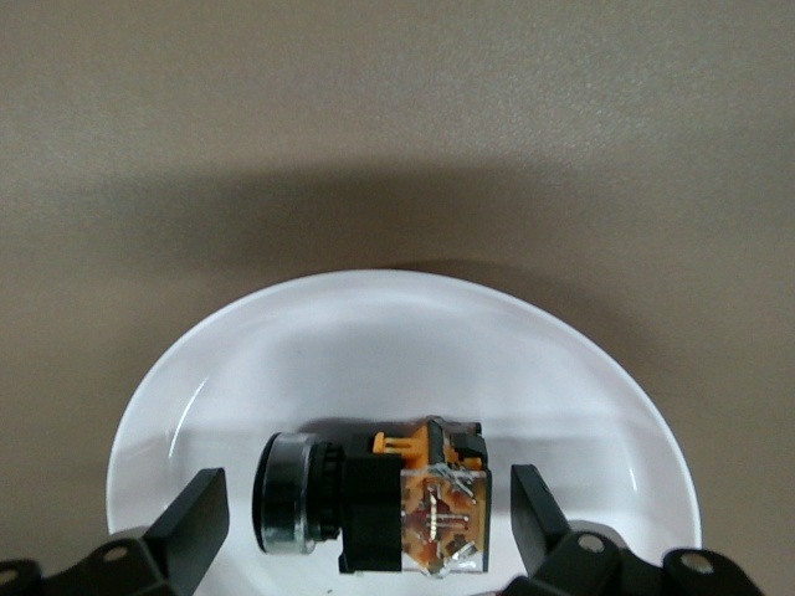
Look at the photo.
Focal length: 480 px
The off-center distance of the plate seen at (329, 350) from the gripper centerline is 1.1 cm to the left.
